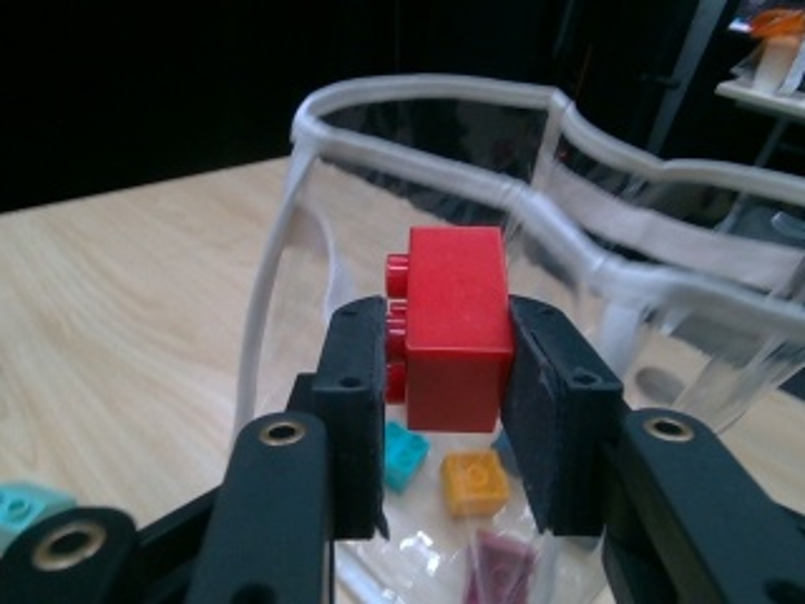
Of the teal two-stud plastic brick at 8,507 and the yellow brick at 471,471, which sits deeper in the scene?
the yellow brick

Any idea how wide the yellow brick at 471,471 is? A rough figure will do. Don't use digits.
thirty-seven millimetres

